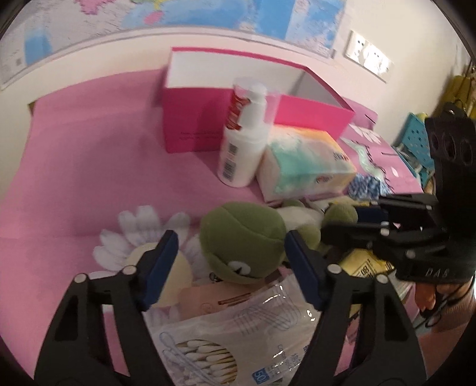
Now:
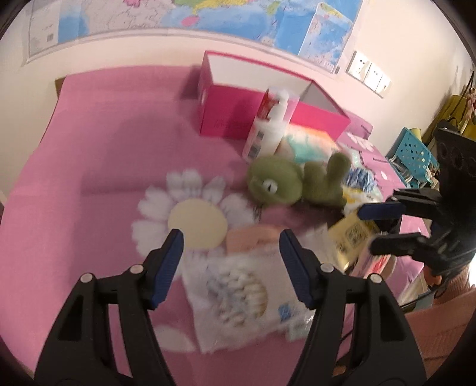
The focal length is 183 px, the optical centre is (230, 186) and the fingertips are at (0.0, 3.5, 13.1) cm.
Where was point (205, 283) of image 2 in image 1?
[161, 352]
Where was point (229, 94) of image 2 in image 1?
[191, 98]
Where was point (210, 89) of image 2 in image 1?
[167, 96]
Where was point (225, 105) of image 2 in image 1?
[188, 112]
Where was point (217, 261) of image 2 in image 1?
[172, 328]
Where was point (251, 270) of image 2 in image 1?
[213, 339]
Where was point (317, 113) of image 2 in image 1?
[312, 107]
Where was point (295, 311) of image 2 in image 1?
[274, 372]
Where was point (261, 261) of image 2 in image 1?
[225, 326]
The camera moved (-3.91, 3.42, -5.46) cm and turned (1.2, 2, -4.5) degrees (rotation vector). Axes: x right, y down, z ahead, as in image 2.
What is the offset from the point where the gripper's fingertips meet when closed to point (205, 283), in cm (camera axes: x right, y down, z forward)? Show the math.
In image 1: (161, 352)
Lens distortion: too large to triangulate
Estimated depth ≈ 13.6 cm
Right of the camera ≈ -2.1 cm
Down from the camera ≈ 8.0 cm
Offset = (right, down, depth) - fingertips = (-2.1, 8.0, 13.6) - (0.0, 3.5, 13.1) = (-2.1, 4.5, 0.5) cm
Between the fingers? no
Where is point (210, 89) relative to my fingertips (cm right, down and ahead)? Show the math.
In image 1: (167, 96)
Lens distortion: too large to triangulate
Estimated depth ≈ 21.1 cm
Right of the camera ≈ -2.6 cm
Down from the camera ≈ -12.5 cm
Offset = (right, down, depth) - fingertips = (-2.6, -12.5, 21.1) - (0.0, 3.5, 13.1) = (-2.6, -16.0, 8.0) cm
Between the fingers? no
